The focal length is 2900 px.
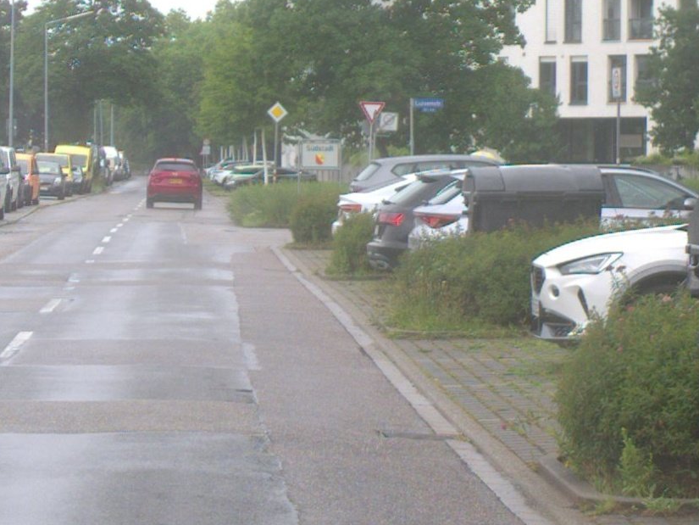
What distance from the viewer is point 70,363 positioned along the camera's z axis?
75.5 ft

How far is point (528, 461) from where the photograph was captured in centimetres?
1676

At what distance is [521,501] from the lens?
15000 millimetres

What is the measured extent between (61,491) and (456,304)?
12349mm

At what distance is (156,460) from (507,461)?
2311 mm

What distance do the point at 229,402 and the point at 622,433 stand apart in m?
6.17

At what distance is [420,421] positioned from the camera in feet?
64.2

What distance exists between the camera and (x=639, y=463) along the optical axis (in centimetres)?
1397

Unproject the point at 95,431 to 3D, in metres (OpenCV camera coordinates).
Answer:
(-1.51, 1.00, 17.19)

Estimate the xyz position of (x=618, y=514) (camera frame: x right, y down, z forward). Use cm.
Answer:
(125, 117, 1366)

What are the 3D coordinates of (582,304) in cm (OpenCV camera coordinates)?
(168, 30, 2108)

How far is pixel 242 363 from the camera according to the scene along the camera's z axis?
2343cm

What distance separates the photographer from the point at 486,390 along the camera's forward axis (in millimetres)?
21600

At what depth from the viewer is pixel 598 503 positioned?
14086mm

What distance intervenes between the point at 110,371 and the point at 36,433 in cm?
490

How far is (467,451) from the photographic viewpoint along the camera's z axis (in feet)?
58.1
